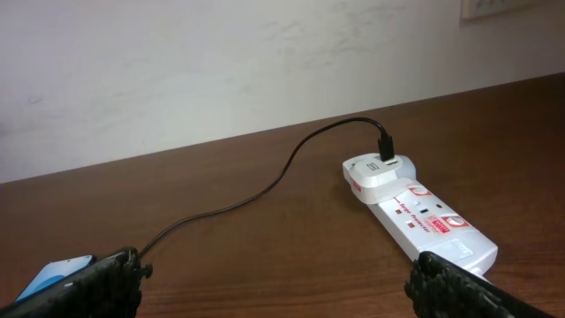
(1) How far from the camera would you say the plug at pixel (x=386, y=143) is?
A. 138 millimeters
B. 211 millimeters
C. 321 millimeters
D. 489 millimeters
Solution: C.
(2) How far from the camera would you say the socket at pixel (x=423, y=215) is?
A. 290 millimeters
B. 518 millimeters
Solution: A.
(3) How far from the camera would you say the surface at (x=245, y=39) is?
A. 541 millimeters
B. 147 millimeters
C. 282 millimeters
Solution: A.
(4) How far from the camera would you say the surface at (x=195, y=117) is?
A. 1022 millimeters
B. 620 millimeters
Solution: B.
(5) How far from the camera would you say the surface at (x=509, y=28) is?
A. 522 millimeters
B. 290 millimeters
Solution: A.
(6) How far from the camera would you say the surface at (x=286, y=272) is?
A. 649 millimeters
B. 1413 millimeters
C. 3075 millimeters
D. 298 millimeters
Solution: D.
